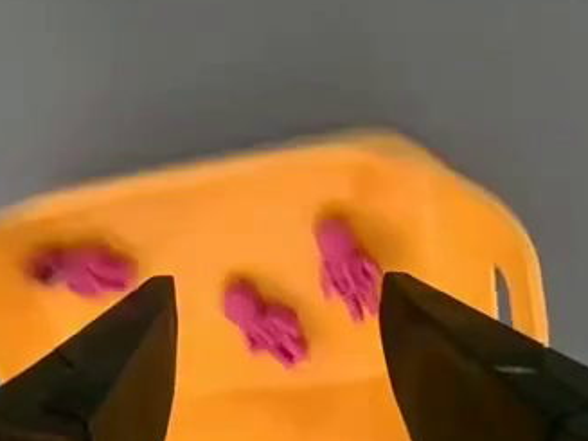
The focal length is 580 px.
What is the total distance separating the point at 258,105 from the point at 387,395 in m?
0.102

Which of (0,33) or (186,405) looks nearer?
(0,33)

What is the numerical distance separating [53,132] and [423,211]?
0.379ft

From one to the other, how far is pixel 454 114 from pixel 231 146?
0.211 ft

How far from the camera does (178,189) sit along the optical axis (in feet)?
0.584

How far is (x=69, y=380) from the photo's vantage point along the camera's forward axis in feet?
0.209

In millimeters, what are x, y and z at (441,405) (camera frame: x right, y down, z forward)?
(20, 26, 86)

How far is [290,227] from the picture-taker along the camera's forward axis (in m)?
0.181

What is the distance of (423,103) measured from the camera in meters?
0.169

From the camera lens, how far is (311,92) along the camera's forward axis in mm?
169

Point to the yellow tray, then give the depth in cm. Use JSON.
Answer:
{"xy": [187, 213], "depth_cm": 18.1}

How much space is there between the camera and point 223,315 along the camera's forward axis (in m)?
0.195

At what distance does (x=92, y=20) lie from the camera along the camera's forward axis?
0.531ft

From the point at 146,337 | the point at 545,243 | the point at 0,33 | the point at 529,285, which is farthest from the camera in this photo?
the point at 545,243

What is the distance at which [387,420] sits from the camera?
18.9cm

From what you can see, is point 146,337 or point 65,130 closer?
point 146,337

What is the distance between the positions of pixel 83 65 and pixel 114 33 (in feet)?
0.046

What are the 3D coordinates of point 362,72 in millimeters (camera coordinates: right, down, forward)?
(19, -41, 166)
